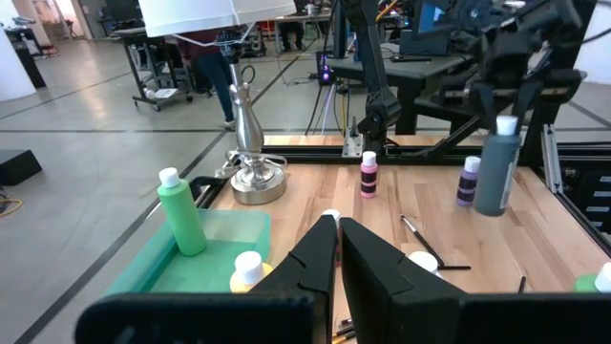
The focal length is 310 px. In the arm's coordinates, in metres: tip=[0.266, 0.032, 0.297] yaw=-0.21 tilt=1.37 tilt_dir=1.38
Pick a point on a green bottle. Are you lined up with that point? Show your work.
Green bottle: at (173, 191)
Spot straight below the gripper: below the picture
Gap right in the picture ~ -0.200 m
Gap up in the picture ~ 0.247 m
Picture right, in the arm's axes = (cos(yaw), sin(yaw)) = (cos(-0.21), sin(-0.21)) = (0.978, -0.208)
Picture up, in the arm's axes = (-sin(yaw), cos(yaw)) = (0.208, 0.978)
Move = gap right * picture right + gap up * picture up = -0.200 * (0.978, -0.208) + 0.247 * (0.208, 0.978) = (-0.144, 0.283) m
Target = tip + move = (0.266, 0.032) + (-0.144, 0.283) = (0.122, 0.315) m
Length of the move = sqrt((-0.144)**2 + 0.283**2) = 0.318 m
Lined up (within 0.02 m)? 0.318 >= 0.02, so no
